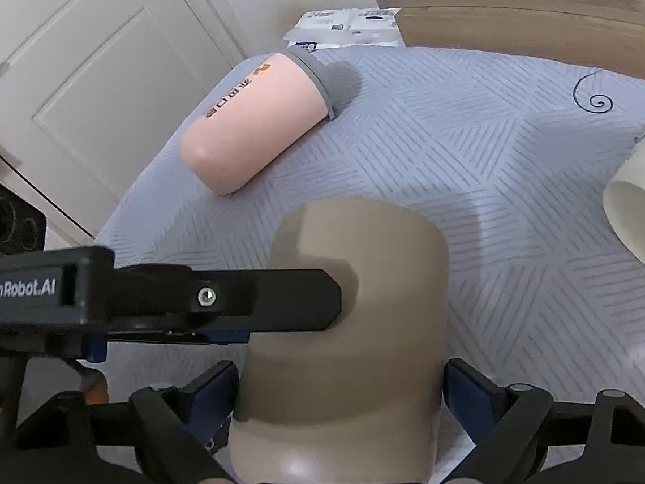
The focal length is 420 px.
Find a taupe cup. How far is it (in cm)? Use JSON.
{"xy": [349, 333], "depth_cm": 11.9}
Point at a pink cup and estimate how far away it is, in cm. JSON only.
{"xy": [259, 124], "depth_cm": 27.5}
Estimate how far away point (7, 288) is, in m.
0.090
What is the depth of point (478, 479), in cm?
5.9
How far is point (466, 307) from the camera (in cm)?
19.5
